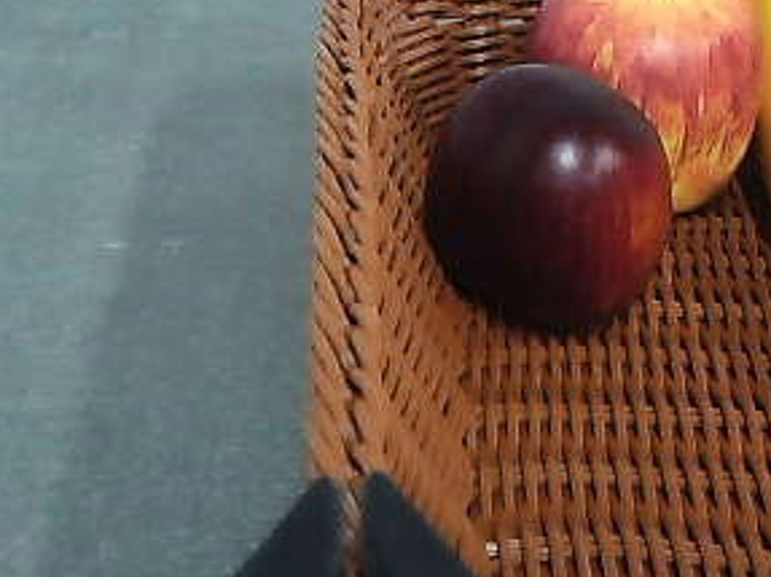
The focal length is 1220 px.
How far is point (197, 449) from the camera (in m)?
0.298
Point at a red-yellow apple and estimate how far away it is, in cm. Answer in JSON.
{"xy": [651, 22], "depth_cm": 34.0}
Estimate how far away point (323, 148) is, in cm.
30.4
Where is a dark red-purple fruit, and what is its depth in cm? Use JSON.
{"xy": [552, 189], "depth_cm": 29.8}
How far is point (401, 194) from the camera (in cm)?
32.7
